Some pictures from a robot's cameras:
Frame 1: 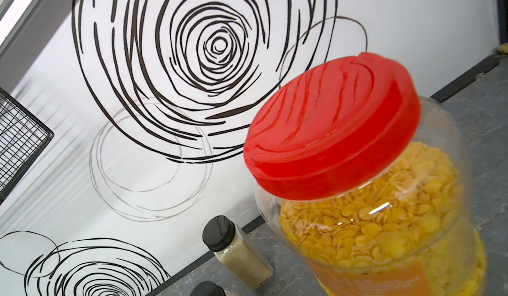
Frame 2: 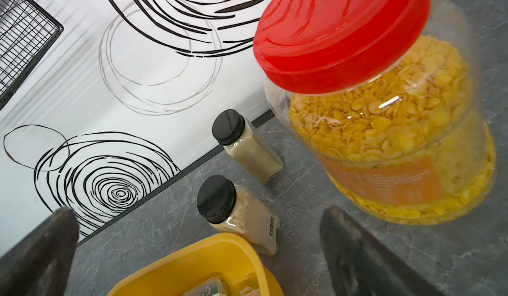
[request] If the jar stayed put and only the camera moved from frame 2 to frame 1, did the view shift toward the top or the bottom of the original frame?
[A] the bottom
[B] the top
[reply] B
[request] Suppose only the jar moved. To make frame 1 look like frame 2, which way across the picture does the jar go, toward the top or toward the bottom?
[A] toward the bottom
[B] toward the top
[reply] B
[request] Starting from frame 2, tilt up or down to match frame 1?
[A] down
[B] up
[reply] B
